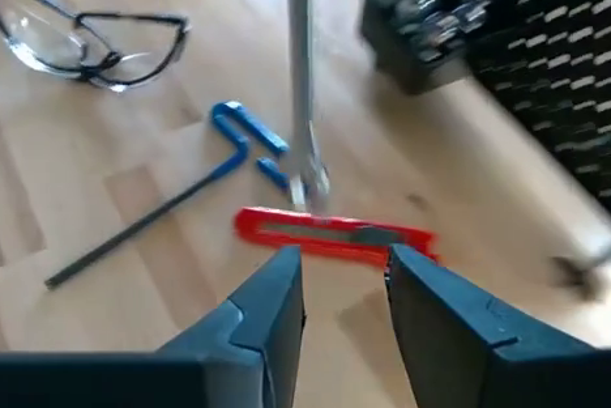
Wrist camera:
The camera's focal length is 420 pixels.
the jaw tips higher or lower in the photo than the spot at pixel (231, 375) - higher
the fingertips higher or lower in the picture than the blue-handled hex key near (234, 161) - lower
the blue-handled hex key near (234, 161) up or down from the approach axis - down
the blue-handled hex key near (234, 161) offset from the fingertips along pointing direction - 20.6 centimetres
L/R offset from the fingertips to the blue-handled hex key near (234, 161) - left: 6.6 centimetres
